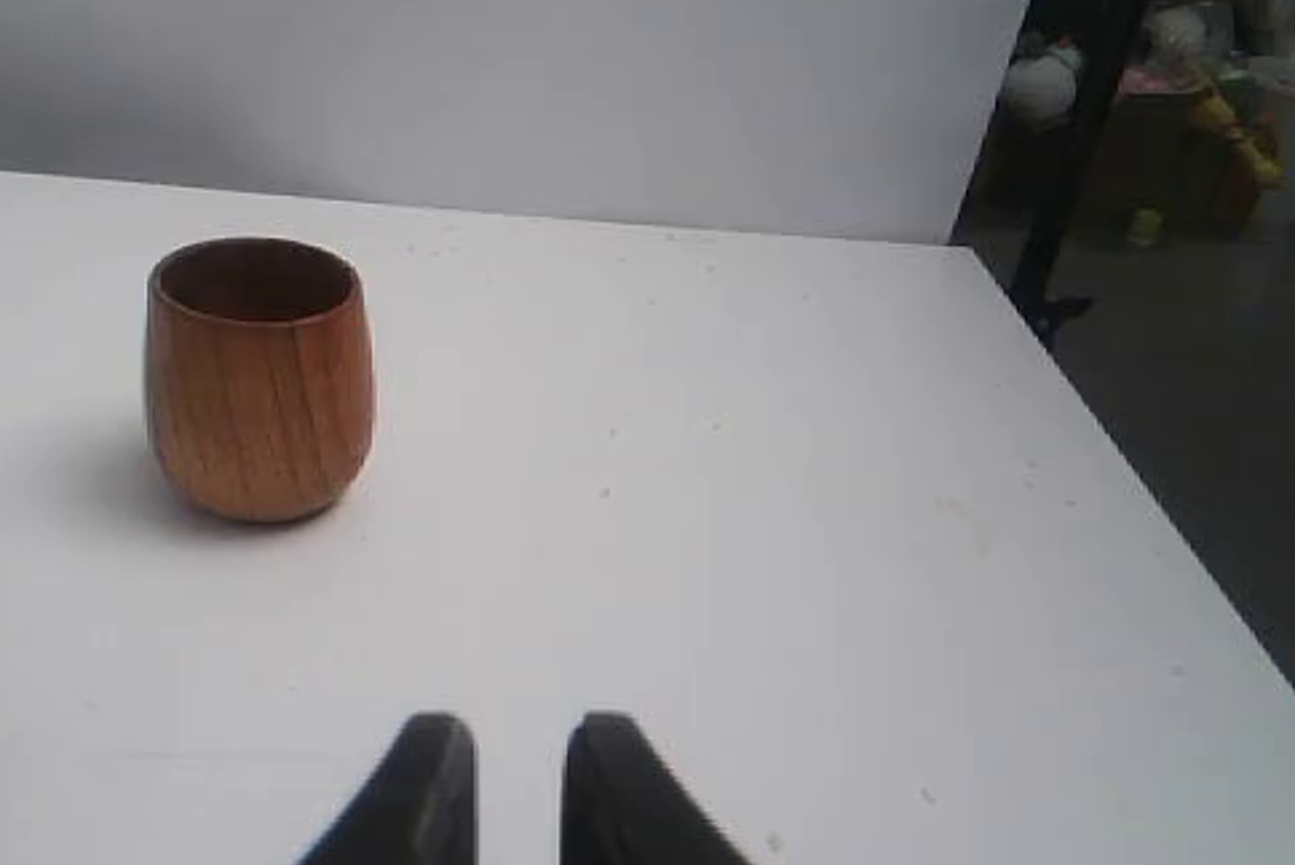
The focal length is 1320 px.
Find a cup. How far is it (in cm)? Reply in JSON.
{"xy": [258, 378], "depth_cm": 40.2}
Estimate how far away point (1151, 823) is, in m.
0.377
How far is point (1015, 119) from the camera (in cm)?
316.2
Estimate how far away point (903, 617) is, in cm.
44.6
